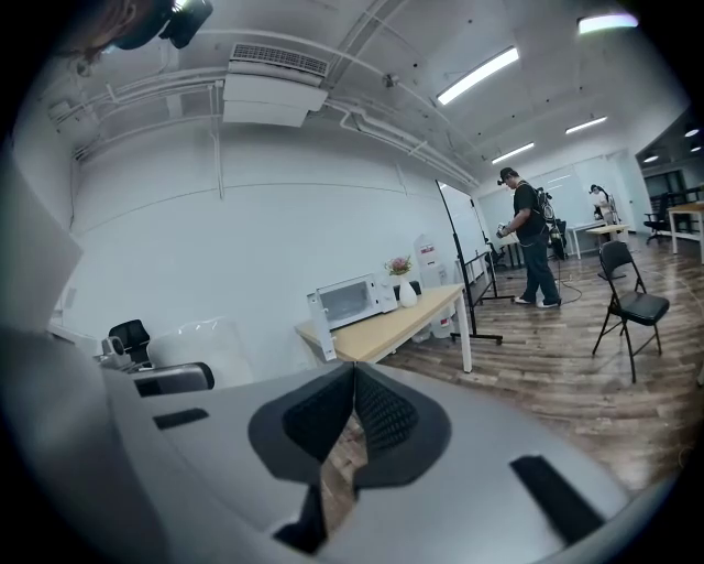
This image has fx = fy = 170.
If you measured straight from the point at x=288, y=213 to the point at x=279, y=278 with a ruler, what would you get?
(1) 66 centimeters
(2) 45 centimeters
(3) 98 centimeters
1
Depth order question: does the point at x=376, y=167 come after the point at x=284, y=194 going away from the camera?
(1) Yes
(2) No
1
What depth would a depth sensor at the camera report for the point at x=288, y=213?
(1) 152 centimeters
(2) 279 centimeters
1
